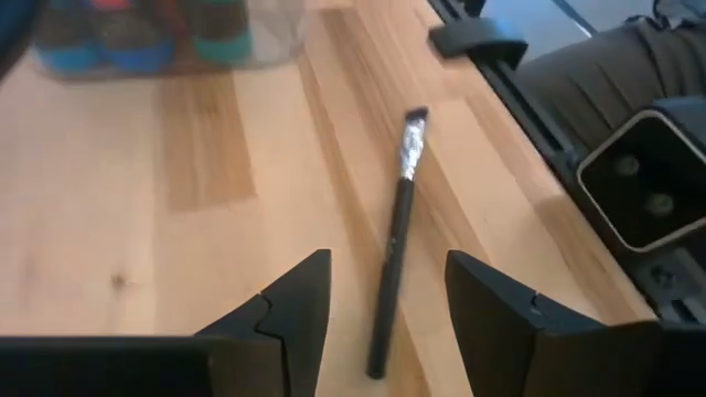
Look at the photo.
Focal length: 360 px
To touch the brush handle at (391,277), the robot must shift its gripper 0.2 inches to the right, 0.8 inches down and 1.0 inches forward.
